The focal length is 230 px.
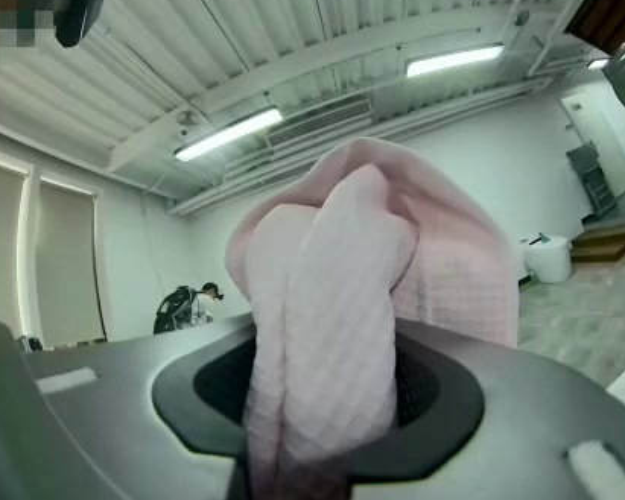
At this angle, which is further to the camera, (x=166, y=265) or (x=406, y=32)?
(x=166, y=265)

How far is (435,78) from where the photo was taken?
209.3cm

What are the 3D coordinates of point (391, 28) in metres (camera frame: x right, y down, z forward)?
(0.652, -1.788, 1.261)

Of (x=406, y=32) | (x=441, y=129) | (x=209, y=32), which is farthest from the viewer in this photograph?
(x=441, y=129)

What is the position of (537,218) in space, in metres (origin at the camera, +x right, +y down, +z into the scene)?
(3.072, -0.271, 2.339)

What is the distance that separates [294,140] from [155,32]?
1.730m

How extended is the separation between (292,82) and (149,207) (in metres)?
2.546

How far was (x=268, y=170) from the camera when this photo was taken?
2716 mm

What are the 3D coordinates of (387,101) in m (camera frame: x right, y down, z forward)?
(0.961, -1.876, 2.431)

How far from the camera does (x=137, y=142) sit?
182.2 cm

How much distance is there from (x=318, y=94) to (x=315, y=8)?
0.998 m

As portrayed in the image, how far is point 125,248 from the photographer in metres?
2.378

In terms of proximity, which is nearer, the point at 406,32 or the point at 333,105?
the point at 406,32

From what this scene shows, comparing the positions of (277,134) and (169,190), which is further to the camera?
(169,190)

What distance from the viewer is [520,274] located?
2.393 m

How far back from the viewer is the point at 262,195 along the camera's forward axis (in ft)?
10.665

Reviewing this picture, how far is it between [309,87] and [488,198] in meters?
2.671

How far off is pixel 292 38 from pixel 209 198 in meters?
2.286

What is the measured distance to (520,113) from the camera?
2.340 meters

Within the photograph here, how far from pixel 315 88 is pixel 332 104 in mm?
318

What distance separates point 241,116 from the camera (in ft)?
6.860

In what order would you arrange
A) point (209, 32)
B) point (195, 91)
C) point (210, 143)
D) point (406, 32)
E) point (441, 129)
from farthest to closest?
point (441, 129), point (210, 143), point (195, 91), point (406, 32), point (209, 32)

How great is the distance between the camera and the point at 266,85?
5.149 feet
